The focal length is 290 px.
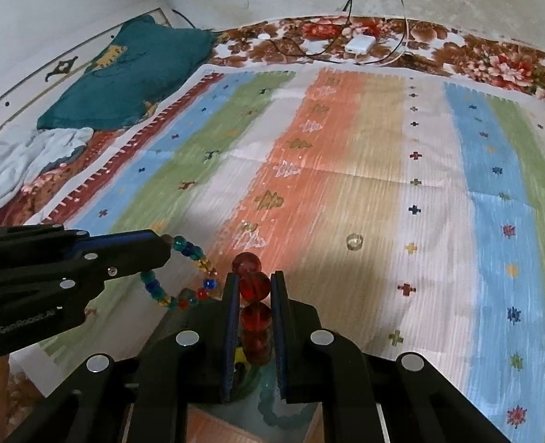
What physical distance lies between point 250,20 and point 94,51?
629 mm

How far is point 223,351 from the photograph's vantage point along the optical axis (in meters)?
0.07

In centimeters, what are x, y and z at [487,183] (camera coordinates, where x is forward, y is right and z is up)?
(34.2, 31.8, 5.2)

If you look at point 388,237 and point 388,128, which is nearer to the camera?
point 388,237

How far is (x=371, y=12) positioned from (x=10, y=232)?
3.669ft

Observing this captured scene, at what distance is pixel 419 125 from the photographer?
0.47m

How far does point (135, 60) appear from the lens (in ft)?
2.49

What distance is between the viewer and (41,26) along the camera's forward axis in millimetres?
584

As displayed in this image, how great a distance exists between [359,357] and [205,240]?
12.28 inches

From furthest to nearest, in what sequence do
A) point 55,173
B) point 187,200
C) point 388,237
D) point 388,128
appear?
1. point 55,173
2. point 388,128
3. point 187,200
4. point 388,237

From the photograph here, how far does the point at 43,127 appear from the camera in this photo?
65.5 centimetres

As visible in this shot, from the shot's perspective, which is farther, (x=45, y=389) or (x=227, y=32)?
(x=227, y=32)

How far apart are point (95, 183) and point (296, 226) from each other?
0.41 meters

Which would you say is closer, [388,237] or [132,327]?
[132,327]

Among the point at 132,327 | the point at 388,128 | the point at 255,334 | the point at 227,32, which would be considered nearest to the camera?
the point at 255,334

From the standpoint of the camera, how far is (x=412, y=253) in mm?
302

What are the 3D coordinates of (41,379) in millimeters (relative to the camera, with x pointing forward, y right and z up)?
(234, -281, -199)

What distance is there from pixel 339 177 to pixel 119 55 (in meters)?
0.87

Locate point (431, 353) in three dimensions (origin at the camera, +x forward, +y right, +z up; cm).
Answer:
(21.9, 14.7, -12.1)

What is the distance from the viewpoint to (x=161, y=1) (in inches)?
38.11

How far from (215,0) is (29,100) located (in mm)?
830

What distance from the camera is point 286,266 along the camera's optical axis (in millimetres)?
320

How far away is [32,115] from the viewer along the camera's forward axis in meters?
0.64
